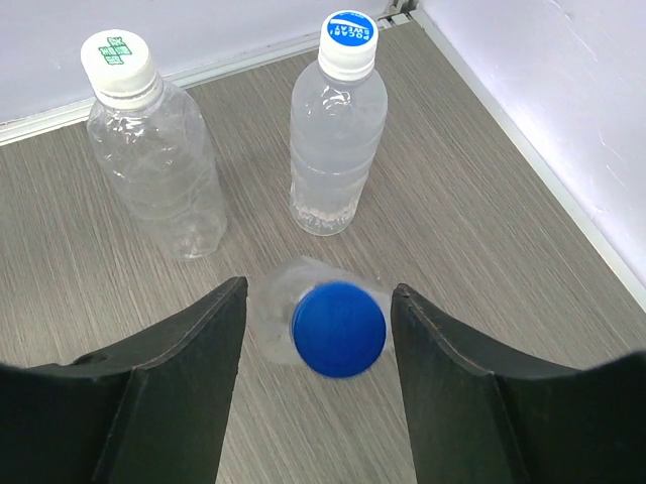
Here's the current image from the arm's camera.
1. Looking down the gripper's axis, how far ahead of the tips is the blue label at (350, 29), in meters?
0.129 meters ahead.
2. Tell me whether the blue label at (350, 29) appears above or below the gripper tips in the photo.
The blue label at (350, 29) appears above the gripper tips in the photo.
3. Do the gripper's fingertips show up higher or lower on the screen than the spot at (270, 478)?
The gripper's fingertips are higher in the photo.
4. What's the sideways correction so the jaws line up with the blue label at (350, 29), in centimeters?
Approximately 1.5 centimeters to the right.
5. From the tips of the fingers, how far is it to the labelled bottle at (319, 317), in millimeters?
approx 11 millimeters
